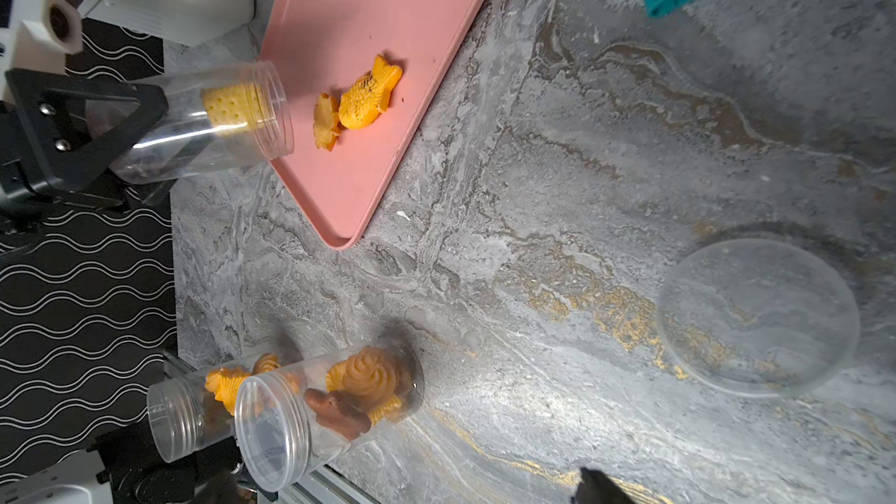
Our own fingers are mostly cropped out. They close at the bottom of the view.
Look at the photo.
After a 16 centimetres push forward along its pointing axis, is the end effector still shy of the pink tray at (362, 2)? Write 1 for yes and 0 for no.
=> 1
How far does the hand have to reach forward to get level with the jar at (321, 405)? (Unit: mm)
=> roughly 115 millimetres
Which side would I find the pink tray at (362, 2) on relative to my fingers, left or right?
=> left
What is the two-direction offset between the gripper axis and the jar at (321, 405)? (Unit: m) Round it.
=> 0.06 metres left and 0.08 metres down
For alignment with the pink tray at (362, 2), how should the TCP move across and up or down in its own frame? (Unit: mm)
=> 43 millimetres left and 137 millimetres up
